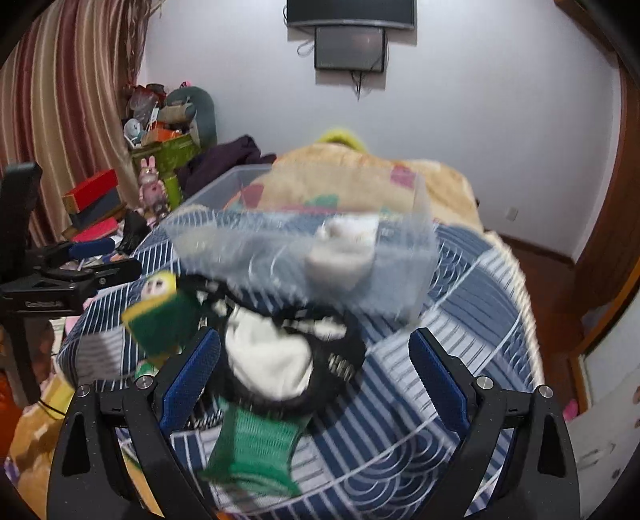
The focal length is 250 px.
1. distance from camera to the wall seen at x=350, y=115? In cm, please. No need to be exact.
127 centimetres
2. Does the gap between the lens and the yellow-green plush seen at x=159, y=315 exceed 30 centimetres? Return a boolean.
false
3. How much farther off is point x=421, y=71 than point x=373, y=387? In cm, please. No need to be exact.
81 centimetres
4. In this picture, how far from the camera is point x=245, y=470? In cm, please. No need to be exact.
10 centimetres
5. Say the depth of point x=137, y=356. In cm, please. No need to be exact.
19 centimetres
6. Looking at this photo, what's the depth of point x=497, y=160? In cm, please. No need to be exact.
112 centimetres
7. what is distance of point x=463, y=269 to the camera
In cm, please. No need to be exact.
22 centimetres
